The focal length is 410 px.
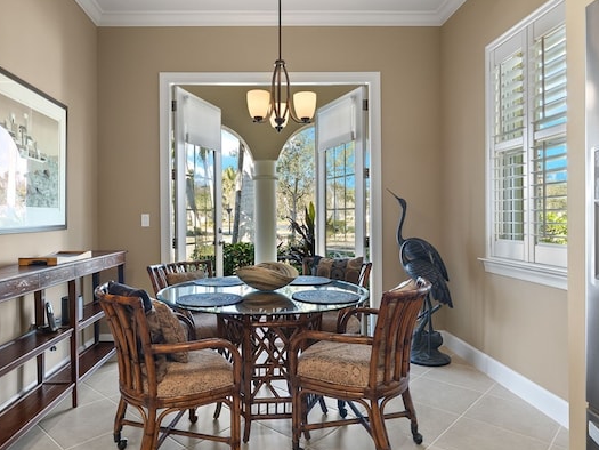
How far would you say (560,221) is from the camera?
253cm

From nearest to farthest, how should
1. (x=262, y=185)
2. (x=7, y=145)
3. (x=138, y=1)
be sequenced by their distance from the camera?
(x=7, y=145), (x=138, y=1), (x=262, y=185)

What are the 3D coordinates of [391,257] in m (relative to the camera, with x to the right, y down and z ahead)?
(0.85, 0.30, 3.92)

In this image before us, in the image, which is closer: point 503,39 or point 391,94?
point 503,39

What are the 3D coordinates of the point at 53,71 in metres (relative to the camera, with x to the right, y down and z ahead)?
(-1.81, -1.13, 2.93)

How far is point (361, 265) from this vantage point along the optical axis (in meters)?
3.17

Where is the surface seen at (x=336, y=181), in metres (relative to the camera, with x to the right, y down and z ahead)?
(0.37, -0.45, 4.27)

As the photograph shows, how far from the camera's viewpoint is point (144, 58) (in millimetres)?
3720

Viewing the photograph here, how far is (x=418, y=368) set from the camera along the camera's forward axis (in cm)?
332

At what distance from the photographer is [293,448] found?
6.81 feet

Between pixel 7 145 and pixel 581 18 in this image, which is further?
pixel 7 145

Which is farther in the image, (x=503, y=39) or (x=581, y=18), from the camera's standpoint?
(x=503, y=39)

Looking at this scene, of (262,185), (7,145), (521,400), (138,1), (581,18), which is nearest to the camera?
(581,18)

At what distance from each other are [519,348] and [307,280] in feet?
4.92

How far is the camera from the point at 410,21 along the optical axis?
12.7ft

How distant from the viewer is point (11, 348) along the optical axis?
220cm

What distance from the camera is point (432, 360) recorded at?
3.40m

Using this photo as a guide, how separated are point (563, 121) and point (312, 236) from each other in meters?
3.54

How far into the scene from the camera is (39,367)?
2665 mm

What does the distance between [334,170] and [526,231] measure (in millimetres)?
1950

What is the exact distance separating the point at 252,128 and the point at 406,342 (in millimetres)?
4564

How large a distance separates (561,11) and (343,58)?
1.79m

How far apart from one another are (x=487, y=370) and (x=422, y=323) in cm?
56
